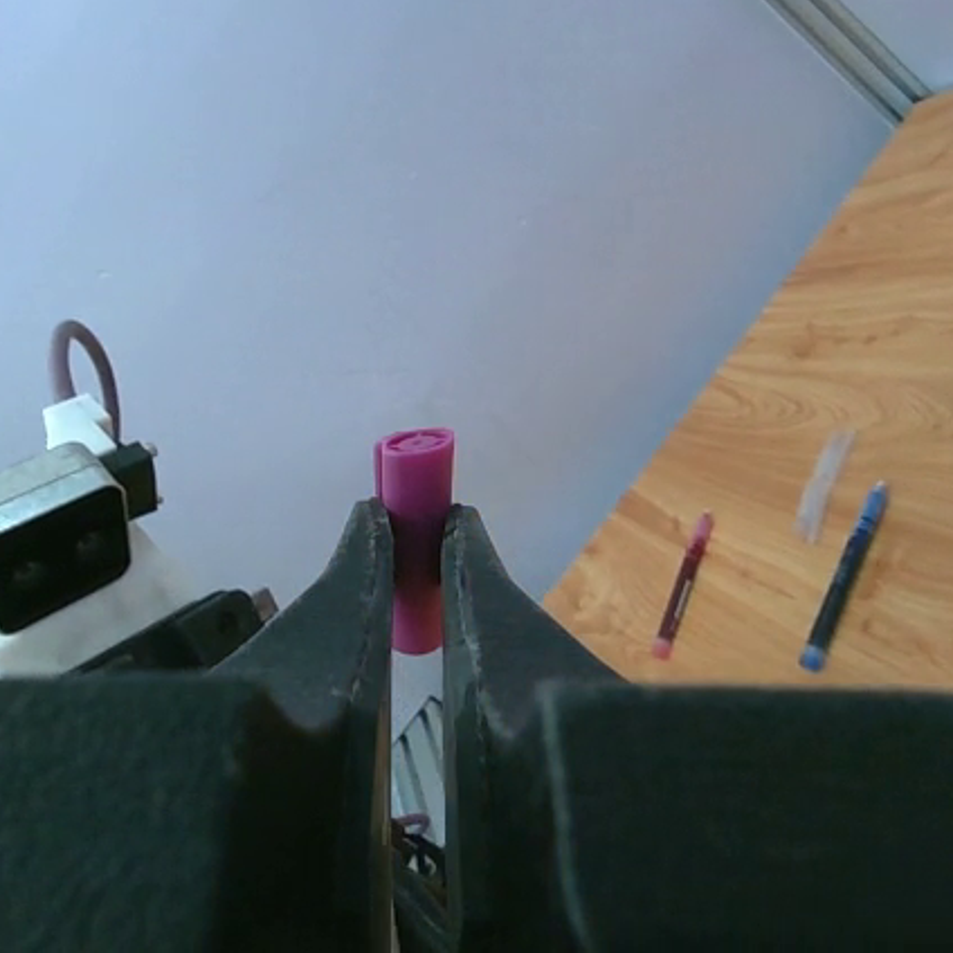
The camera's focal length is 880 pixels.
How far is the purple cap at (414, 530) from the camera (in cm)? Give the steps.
Actual span ≈ 3.6 cm
Endpoints: (414, 430), (414, 652)
Span in pixels = 652 - 430 = 222 px
Depth = focal length × actual span / span in pixels = 880 × 3.6 / 222 = 14.3 cm
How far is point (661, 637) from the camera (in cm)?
58.1
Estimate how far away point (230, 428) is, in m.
0.77
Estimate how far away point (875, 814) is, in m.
0.03
